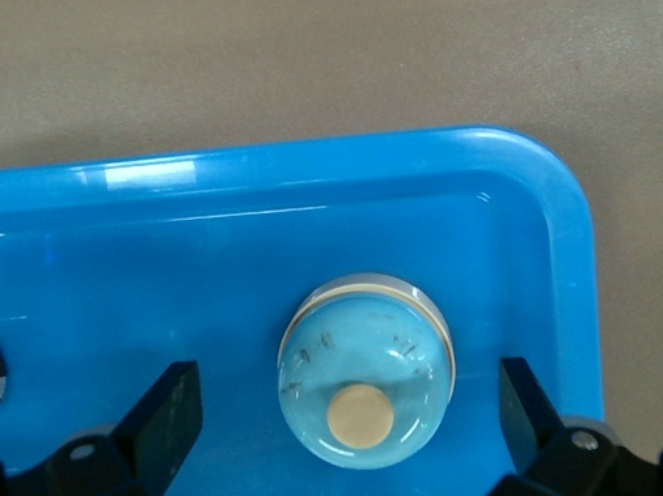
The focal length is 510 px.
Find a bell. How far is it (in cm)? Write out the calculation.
Position in the image: (368, 371)
Edges: (366, 274), (366, 469)
Size in pixels = 469 - 274 = 195 px
Actual size: about 6.4 cm
Depth = focal length * actual size / size in pixels = 510 * 6.4 / 195 = 16.7 cm
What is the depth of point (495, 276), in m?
0.189
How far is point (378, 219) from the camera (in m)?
0.190
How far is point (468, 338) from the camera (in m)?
0.193
